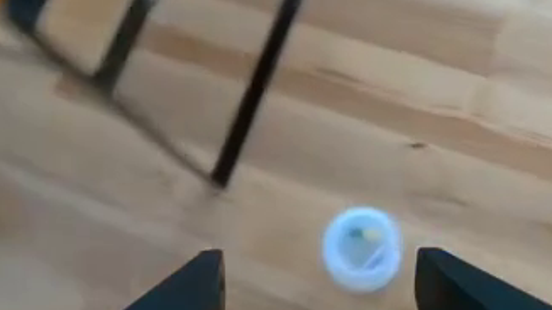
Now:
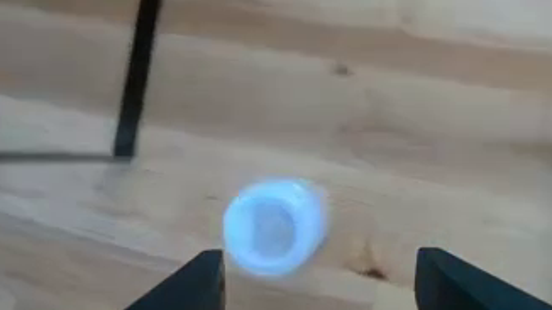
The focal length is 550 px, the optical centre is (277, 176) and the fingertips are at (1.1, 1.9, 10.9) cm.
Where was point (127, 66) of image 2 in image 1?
[236, 113]
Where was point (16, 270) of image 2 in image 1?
[94, 271]
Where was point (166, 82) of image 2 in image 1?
[266, 131]
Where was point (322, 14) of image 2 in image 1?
[406, 98]
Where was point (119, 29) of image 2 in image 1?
[235, 83]
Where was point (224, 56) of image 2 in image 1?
[318, 118]
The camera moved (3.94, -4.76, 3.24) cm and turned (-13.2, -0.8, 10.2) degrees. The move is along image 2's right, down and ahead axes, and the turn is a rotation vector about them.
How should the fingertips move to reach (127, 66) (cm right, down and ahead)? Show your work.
Same point in image 1: (236, 113)
Lens distortion: small
Without the rotation = (236, 113) rotated by (13.2, 0.8, -10.2) degrees = (219, -12)
Parallax in x = 219 - 127 = 92 px
Pixels from centre = 219 - 277 = -58 px
Depth = (focal length × move right - pixels from centre × move ahead) / parallax = (550 × 3.94 - (-58) × 3.24) / 92 = (2167 - (-187.92)) / 92 = 2354.92 / 92 = 25.6 cm
Right of the camera = (x - centre x) × depth / focal length = (127 - 277) × 25.6 / 550 = -7.0 cm
Down from the camera = (y - centre y) × depth / focal length = (66 - 176) × 25.6 / 550 = -5.1 cm
From the fingertips = (right, down, depth) - fingertips = (-7.0, -5.1, 25.6) - (1.1, 1.9, 10.9) = (-8.1, -7.0, 14.7) cm
Is that point where the fingertips would close? no
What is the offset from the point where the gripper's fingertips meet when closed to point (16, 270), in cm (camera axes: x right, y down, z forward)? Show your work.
Same point in image 1: (94, 271)
Lens distortion: small
Without the rotation = (94, 271) rotated by (13.2, 0.8, -10.2) degrees = (114, 173)
Parallax in x = 114 - 16 = 98 px
Pixels from centre = 114 - 277 = -163 px
Depth = (focal length × move right - pixels from centre × move ahead) / parallax = (550 × 3.94 - (-163) × 3.24) / 98 = (2167 - (-528.12)) / 98 = 2695.12 / 98 = 27.5 cm
Right of the camera ≈ -13.3 cm
Down from the camera ≈ 4.7 cm
From the fingertips = (right, down, depth) - fingertips = (-13.3, 4.7, 27.5) - (1.1, 1.9, 10.9) = (-14.4, 2.8, 16.6) cm
Is that point where the fingertips would close? no
